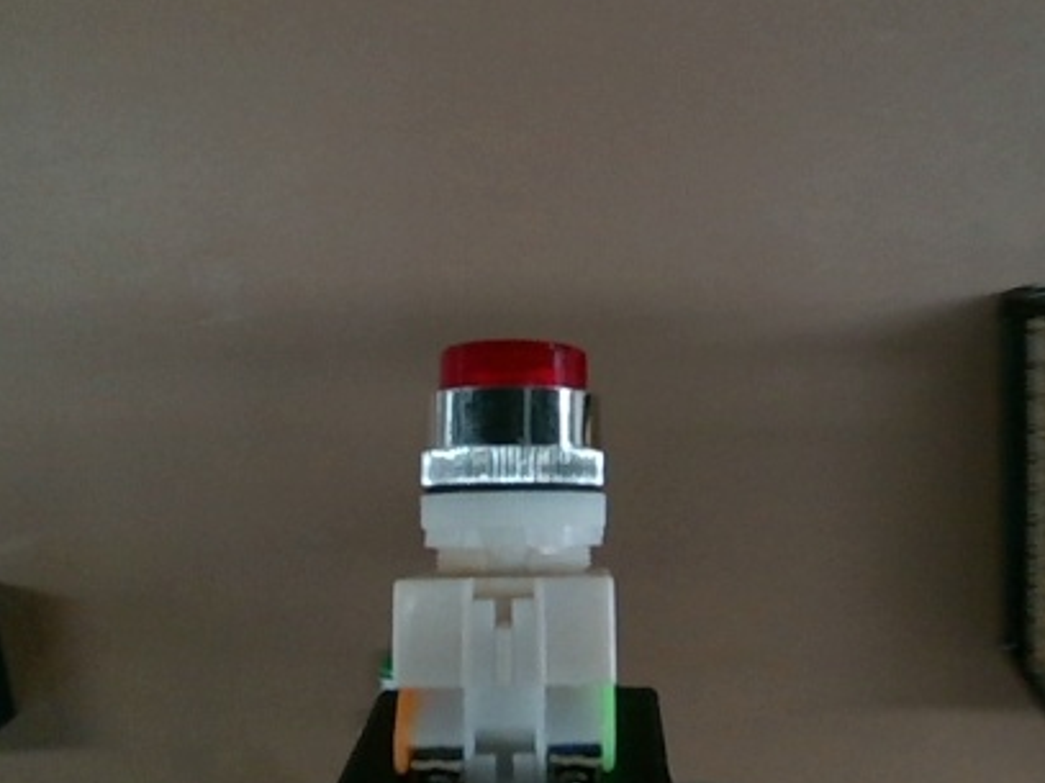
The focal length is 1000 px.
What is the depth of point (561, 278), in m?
0.43
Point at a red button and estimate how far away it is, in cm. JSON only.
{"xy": [501, 360], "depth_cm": 15.0}
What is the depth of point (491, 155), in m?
0.42
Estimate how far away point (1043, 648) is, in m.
0.41
